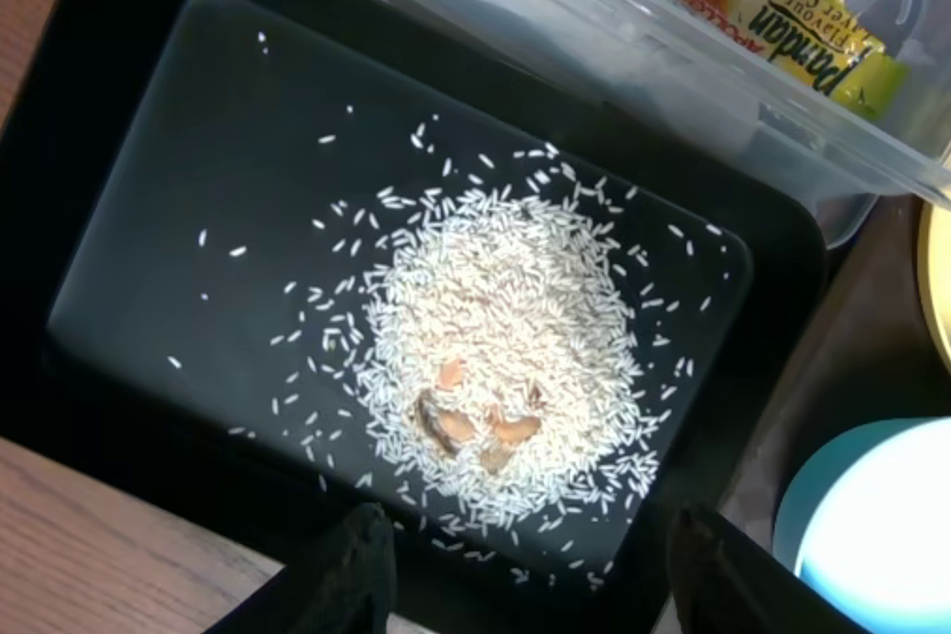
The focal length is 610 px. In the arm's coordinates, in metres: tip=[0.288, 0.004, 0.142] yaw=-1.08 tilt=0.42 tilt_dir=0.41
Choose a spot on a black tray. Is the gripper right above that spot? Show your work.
Black tray: pixel (6, 381)
Going straight down, the gripper lands at: (509, 394)
Offset right in the picture ≈ -0.190 m
Offset up in the picture ≈ 0.004 m
Picture right, in the arm's axes = (cos(yaw), sin(yaw)) = (cos(-1.08), sin(-1.08)) = (0.471, -0.882)
Picture up, in the arm's axes = (-sin(yaw), cos(yaw)) = (0.882, 0.471)
Move = offset right × picture right + offset up × picture up = -0.190 × (0.471, -0.882) + 0.004 × (0.882, 0.471) = (-0.086, 0.169) m
New position = tip + move = (0.288, 0.004) + (-0.086, 0.169) = (0.202, 0.173) m
Distance to move = √((-0.086)² + 0.169²) = 0.190 m
Lined up (within 0.02 m)? 0.190 ≥ 0.02, so no
